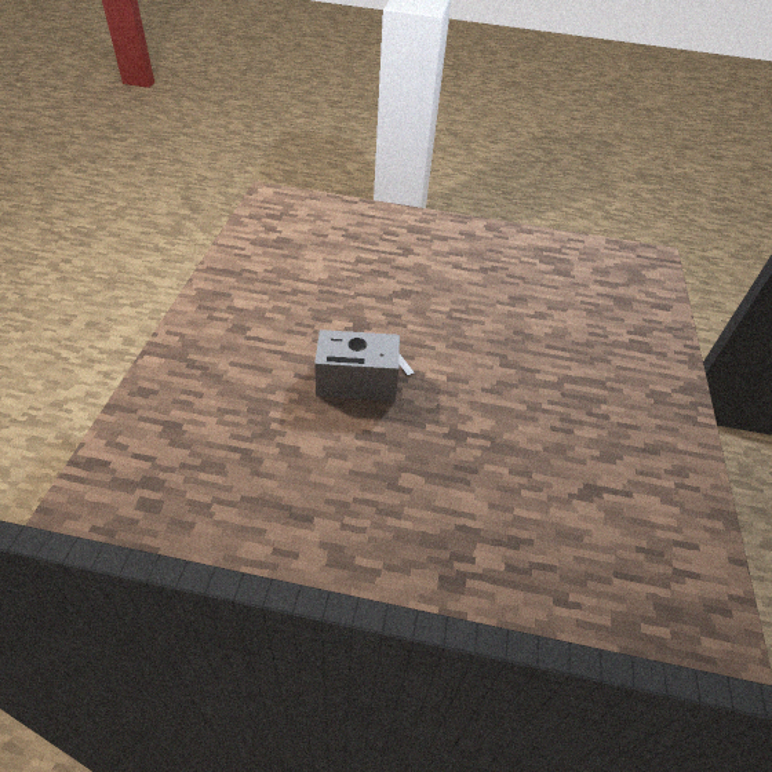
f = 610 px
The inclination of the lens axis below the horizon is 48°.
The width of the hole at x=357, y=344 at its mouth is 30 millimeters.
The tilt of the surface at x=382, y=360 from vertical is 89°.
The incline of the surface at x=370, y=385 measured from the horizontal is 90°.
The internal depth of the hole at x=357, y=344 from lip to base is 16 millimeters.
